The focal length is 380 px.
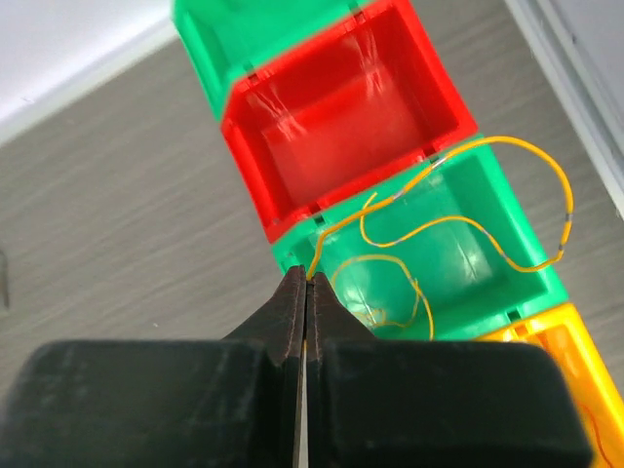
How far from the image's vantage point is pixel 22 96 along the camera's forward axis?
0.429 meters

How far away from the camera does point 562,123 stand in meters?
0.314

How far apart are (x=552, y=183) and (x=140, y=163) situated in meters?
0.391

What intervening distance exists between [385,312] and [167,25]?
37.1cm

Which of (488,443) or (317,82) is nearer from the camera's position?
(488,443)

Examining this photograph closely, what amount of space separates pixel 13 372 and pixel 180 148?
0.318m

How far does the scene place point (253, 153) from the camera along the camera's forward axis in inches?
13.00

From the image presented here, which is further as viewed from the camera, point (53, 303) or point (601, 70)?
point (53, 303)

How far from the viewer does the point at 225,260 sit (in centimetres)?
37.4

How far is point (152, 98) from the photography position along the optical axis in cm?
40.1

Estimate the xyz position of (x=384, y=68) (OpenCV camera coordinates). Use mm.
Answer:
(64, -147, 340)

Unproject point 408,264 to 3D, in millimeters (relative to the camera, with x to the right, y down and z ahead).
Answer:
(82, 27, 332)

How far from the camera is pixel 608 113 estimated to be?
325mm

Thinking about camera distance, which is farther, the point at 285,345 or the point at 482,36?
the point at 482,36

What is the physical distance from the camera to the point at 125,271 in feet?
1.307

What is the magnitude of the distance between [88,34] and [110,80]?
46 millimetres

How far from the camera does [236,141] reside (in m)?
0.331

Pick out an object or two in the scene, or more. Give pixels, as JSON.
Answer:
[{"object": "yellow cable", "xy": [506, 138]}]
